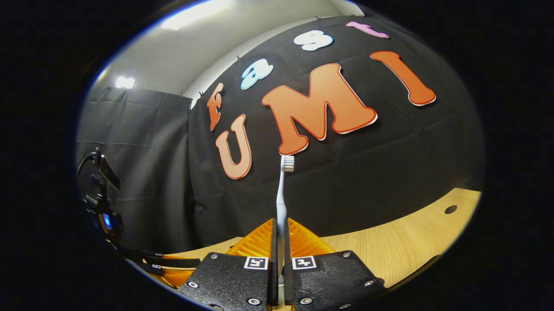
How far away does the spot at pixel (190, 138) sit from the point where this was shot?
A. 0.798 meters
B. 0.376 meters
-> A
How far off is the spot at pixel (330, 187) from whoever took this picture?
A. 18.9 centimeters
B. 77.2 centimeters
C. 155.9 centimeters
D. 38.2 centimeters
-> D
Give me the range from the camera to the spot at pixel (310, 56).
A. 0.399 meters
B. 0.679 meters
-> A
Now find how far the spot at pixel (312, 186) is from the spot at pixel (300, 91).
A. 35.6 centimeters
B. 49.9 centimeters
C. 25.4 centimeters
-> A
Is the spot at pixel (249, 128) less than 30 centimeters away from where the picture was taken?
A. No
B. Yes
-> A
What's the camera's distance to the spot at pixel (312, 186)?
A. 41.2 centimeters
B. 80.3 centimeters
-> A
